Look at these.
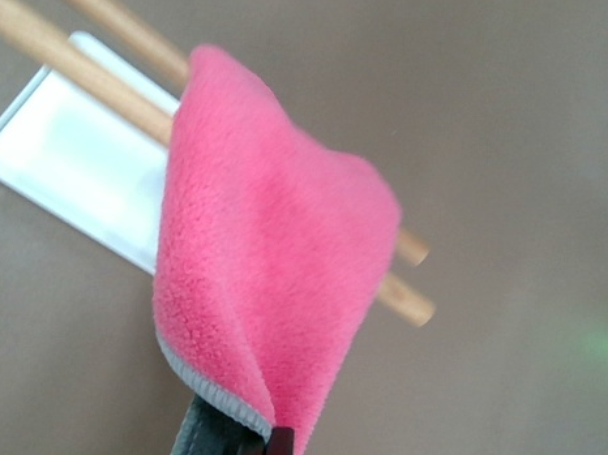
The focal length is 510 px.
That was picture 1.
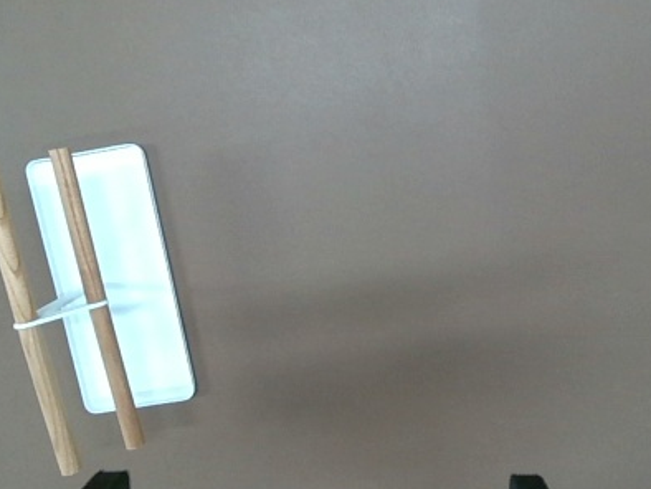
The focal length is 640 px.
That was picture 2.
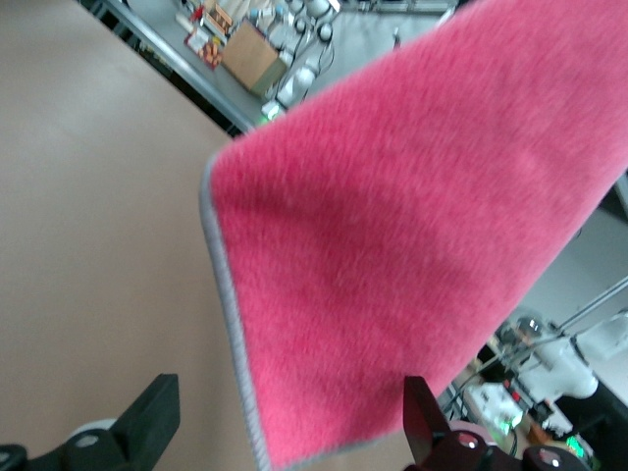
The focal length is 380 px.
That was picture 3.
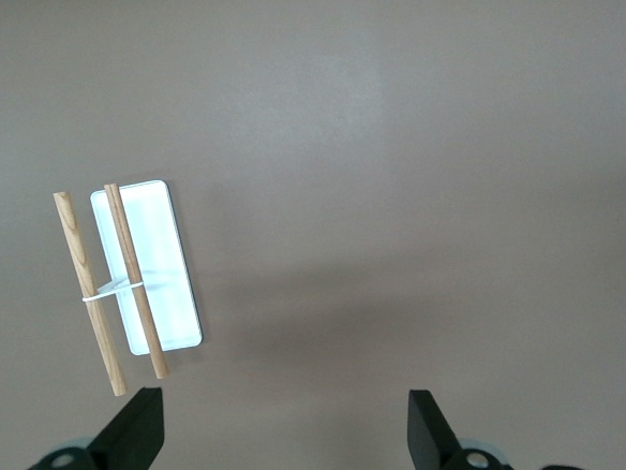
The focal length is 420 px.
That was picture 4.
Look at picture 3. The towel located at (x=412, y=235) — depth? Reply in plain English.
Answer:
Looking through the camera, the towel located at (x=412, y=235) is about 0.132 m away.
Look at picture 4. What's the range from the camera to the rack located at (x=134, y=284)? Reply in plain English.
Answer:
The rack located at (x=134, y=284) has a depth from the camera of 0.485 m.
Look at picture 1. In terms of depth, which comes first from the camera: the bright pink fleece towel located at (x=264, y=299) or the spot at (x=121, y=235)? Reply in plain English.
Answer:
When the bright pink fleece towel located at (x=264, y=299) and the spot at (x=121, y=235) are compared by distance to the camera, the closer is the bright pink fleece towel located at (x=264, y=299).
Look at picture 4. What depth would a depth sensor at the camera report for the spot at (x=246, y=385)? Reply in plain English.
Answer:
The range from the camera to the spot at (x=246, y=385) is 0.612 m.
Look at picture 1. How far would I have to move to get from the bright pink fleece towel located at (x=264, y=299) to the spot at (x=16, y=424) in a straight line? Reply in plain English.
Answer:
In the real scene, the bright pink fleece towel located at (x=264, y=299) and the spot at (x=16, y=424) are separated by 0.196 m, point to point.
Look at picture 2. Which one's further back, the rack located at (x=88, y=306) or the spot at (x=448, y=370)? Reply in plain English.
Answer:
Given the rack located at (x=88, y=306) and the spot at (x=448, y=370), the farther one from the lens is the spot at (x=448, y=370).
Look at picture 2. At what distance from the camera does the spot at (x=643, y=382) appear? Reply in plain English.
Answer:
In camera coordinates, the spot at (x=643, y=382) has a depth of 0.579 m.
